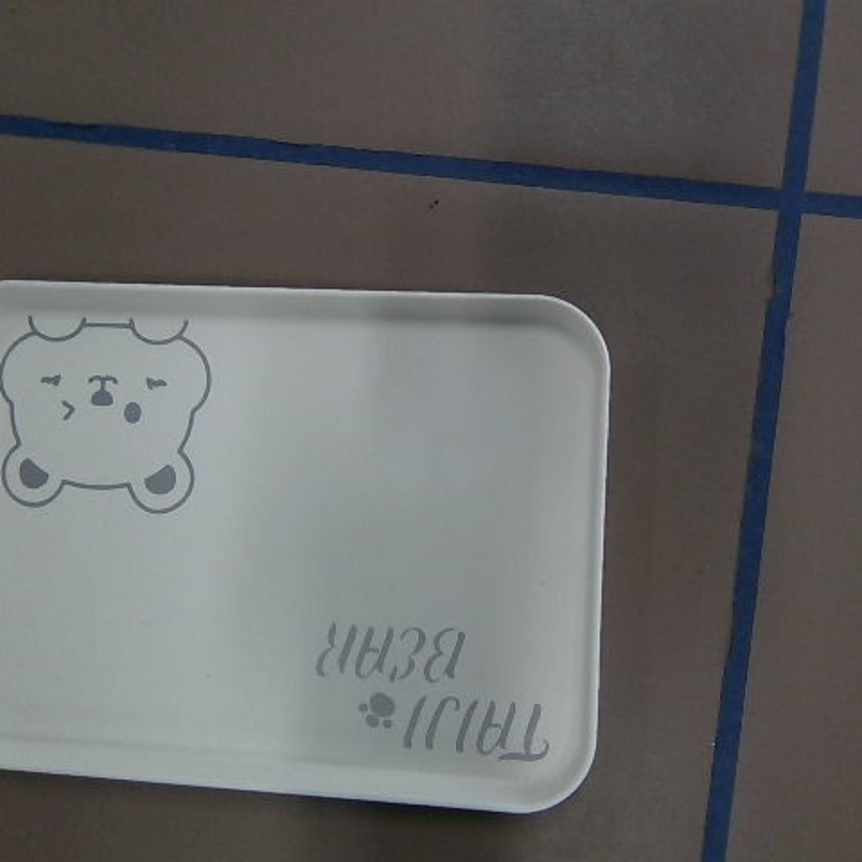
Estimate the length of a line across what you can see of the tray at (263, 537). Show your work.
True size ~ 22.5 cm
Edges: (252, 788), (272, 289)
Apparent size = sqrt((272 - 252)**2 + (788 - 289)**2) = 499 px
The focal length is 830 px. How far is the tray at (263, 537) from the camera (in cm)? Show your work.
Depth = focal length * true size / apparent size = 830 * 22.5 / 499 = 37.4 cm
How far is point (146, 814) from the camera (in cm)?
37.8
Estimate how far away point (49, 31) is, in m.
0.41
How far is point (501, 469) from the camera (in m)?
0.37
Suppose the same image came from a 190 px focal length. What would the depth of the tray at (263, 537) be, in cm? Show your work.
Depth = focal length * true size / apparent size = 190 * 22.5 / 499 = 8.6 cm
